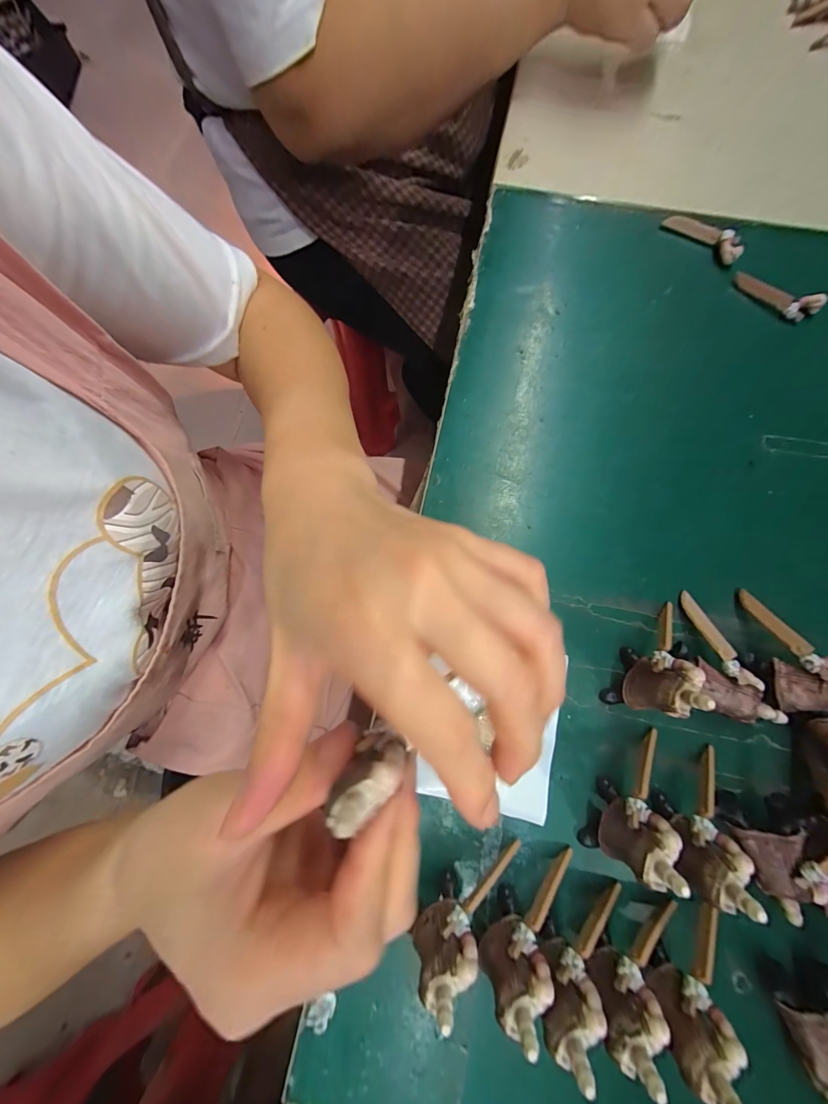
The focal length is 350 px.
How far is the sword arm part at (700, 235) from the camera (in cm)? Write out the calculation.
Edge pixels: (670, 215), (739, 258)
Real span ≈ 6.7 cm
Span in the image = sqrt((739 - 670)^2 + (258 - 215)^2) = 81 px
Depth = focal length * real span / span in the image = 350 * 6.7 / 81 = 29.0 cm
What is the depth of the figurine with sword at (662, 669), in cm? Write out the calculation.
Edge pixels: (667, 601), (667, 715)
Real span ≈ 6.4 cm
Span in the image = 715 - 601 = 114 px
Depth = focal length * real span / span in the image = 350 * 6.4 / 114 = 19.6 cm
